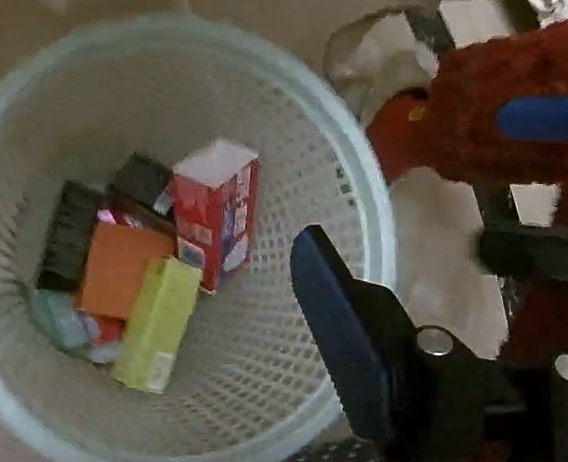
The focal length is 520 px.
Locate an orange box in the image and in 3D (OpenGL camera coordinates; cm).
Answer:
(120, 279), at (-11.2, -3.6, -35.0)

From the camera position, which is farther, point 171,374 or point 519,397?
point 171,374

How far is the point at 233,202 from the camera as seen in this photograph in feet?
1.180

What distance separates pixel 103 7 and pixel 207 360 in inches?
14.72

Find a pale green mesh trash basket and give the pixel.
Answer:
[363, 233]

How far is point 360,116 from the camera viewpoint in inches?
23.61

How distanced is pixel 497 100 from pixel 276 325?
0.862 feet

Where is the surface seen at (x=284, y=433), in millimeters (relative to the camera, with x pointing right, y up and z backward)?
(6, -108, -262)

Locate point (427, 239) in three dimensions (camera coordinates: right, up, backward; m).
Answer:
(0.184, -0.017, -0.645)

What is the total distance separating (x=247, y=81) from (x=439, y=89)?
0.851 feet

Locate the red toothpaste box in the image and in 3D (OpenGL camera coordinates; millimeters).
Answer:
[216, 213], at (-46, 12, -350)

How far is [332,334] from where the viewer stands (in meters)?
0.103

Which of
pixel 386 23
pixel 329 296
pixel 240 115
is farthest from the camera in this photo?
pixel 386 23

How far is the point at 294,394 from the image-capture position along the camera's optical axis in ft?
0.951

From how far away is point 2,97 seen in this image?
0.693ft

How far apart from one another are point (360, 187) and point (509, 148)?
187 mm

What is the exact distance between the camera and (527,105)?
192mm

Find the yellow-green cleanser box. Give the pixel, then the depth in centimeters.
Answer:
(156, 325), 34.8 centimeters

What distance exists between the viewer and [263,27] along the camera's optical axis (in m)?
0.576

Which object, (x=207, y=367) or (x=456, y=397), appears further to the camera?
(x=207, y=367)

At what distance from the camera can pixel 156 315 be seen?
1.141 feet
